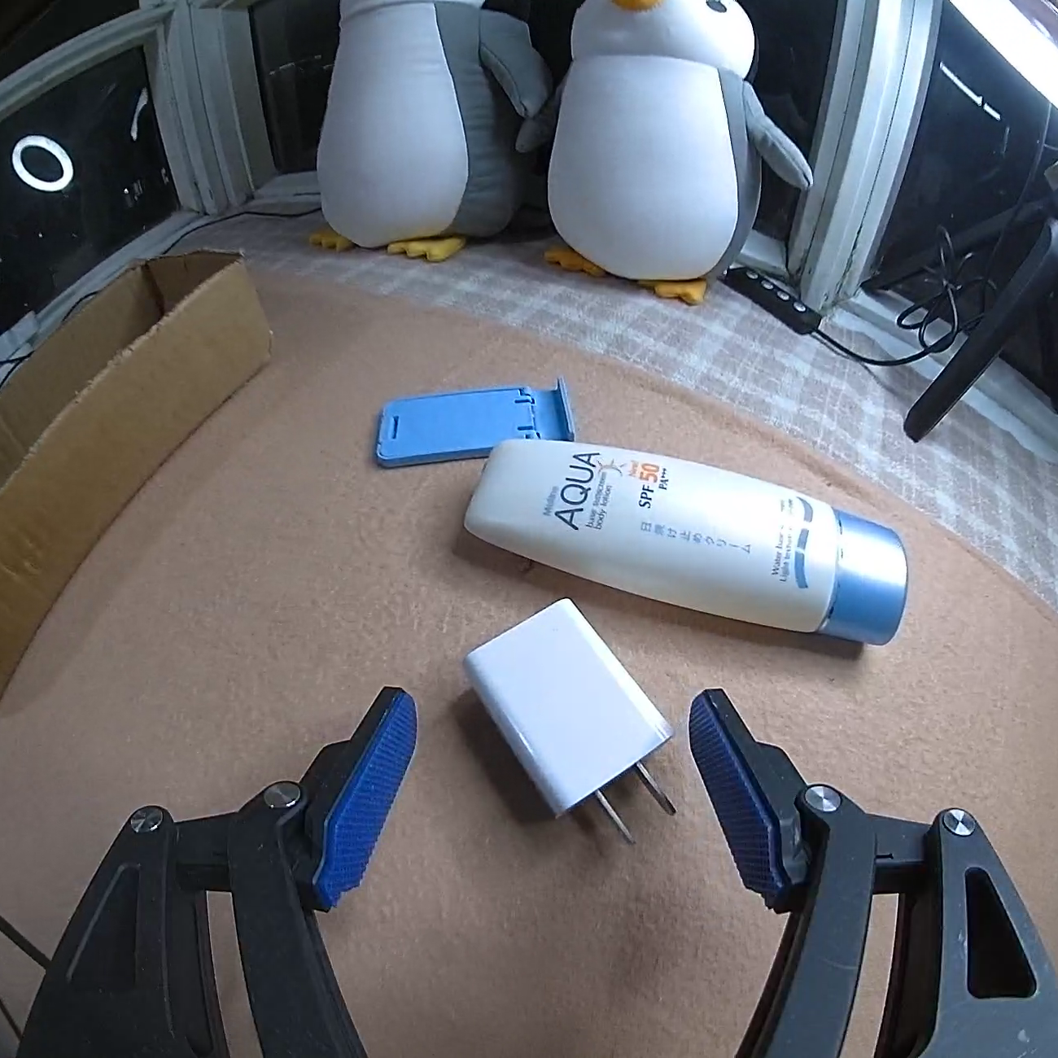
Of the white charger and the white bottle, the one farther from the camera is the white bottle.
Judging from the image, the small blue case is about 78 millimeters long.
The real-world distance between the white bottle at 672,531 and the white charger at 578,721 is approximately 60 millimeters.
